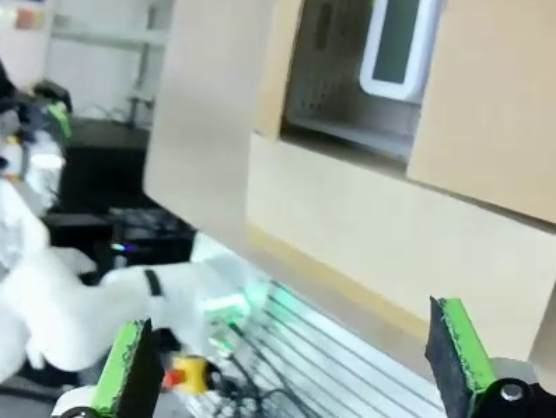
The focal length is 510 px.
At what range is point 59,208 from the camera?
1769mm

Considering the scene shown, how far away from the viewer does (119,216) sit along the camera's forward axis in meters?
2.37

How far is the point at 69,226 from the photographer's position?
2.31m

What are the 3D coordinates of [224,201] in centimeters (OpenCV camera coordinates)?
(-7.8, -1.1, 75.3)

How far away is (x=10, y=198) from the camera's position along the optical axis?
2.02 metres

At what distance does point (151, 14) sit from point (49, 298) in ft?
7.38

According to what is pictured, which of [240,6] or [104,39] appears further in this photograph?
[104,39]

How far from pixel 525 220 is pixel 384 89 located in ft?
0.67

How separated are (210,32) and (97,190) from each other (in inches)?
48.66

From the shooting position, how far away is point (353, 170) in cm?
43.4

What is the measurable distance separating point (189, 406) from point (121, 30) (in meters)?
1.45

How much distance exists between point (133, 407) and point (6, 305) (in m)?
0.69

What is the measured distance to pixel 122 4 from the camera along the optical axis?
2879 mm

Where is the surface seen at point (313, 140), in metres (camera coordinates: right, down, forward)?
(0.037, -0.071, 0.529)

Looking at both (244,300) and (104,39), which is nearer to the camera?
(244,300)

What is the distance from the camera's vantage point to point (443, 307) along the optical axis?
0.13 m

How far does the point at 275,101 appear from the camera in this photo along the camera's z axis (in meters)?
0.51

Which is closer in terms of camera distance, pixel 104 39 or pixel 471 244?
pixel 471 244

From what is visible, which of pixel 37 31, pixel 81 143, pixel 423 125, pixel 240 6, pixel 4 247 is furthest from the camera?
pixel 4 247

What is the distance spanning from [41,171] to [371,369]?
1484 mm

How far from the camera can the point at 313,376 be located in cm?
81.5

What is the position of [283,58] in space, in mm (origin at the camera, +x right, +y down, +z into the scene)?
(6, -148, 490)

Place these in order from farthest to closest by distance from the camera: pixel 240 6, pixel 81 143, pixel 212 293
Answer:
1. pixel 81 143
2. pixel 212 293
3. pixel 240 6
